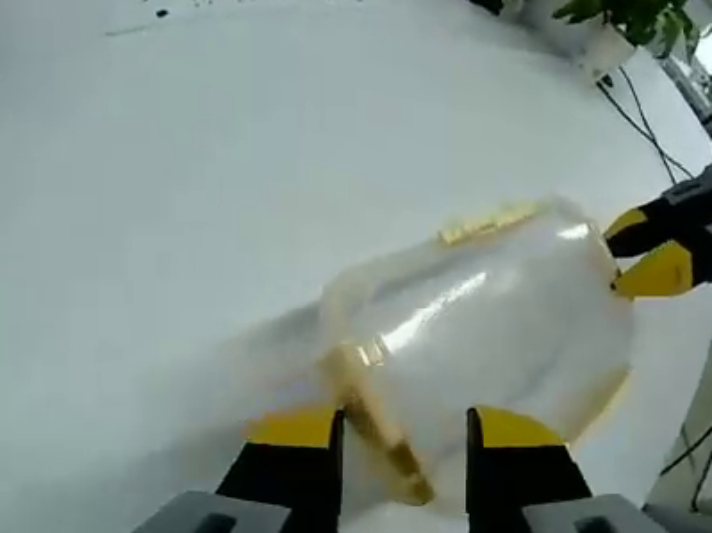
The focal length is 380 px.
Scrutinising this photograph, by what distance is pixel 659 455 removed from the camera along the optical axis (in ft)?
0.807

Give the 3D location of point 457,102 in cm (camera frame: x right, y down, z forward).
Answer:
(9.1, -15.0, 31.4)

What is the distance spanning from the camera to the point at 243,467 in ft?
0.257

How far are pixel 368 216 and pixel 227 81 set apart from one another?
14.1cm

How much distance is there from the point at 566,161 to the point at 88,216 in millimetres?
425

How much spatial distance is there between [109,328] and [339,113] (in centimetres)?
20.6

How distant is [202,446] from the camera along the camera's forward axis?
0.502 ft

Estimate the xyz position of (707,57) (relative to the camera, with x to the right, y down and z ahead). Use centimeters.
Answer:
(431.6, -256.4, 256.9)

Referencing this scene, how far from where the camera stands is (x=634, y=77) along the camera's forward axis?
0.686 metres

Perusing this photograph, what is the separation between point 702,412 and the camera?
1524 millimetres

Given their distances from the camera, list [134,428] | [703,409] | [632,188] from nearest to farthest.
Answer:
[134,428], [632,188], [703,409]

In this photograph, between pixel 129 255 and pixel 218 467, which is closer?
pixel 218 467

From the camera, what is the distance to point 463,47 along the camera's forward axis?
364 mm

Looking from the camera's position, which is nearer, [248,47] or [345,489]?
[345,489]

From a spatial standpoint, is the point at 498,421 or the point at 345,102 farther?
the point at 345,102

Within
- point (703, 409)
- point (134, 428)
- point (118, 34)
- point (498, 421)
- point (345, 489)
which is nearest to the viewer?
point (498, 421)

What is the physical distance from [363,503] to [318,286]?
0.392 feet

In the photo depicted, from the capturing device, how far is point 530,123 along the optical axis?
34.9cm

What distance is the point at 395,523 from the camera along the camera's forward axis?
0.547ft

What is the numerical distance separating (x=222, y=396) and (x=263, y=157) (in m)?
0.140

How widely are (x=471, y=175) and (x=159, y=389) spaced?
0.258m

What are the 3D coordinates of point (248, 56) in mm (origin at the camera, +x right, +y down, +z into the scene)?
(-87, -157, 249)

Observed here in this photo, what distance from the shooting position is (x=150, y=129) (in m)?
0.201
